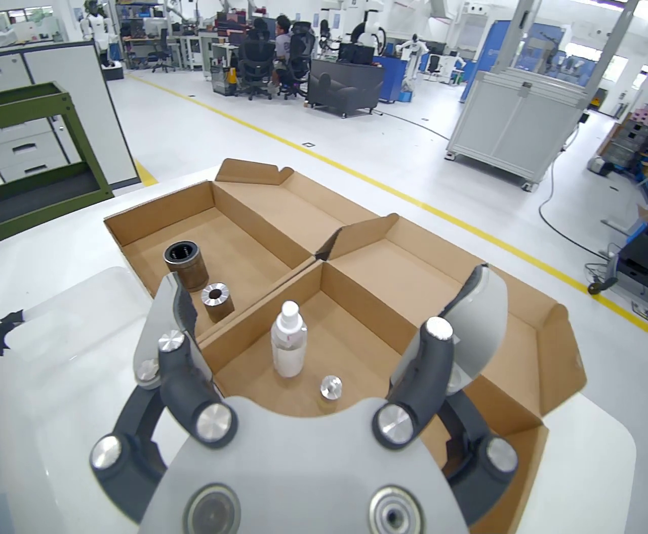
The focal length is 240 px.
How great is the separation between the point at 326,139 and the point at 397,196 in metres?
1.220

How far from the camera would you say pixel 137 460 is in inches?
2.38

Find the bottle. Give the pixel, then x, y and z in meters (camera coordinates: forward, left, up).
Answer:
[288, 345], at (0.251, 0.030, -0.093)

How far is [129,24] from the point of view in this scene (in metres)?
4.136

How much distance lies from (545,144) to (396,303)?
2.527 metres

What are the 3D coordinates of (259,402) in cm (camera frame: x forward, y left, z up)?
(28.8, 6.9, -17.8)

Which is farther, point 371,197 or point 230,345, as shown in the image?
point 371,197

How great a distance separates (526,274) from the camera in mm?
1330

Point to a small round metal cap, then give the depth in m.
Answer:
(330, 388), 0.263 m

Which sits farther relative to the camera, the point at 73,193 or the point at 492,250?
the point at 492,250

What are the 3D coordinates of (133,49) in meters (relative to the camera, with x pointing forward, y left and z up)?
(4.382, 3.593, 4.056)

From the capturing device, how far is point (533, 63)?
182.9cm

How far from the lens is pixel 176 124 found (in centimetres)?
263.9

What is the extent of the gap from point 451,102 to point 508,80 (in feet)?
11.316

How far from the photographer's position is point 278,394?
29.7 cm

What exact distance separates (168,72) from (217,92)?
2277mm

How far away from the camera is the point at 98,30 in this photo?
11.466 feet

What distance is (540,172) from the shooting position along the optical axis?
1.954 metres

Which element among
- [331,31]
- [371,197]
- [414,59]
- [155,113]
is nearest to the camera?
[371,197]
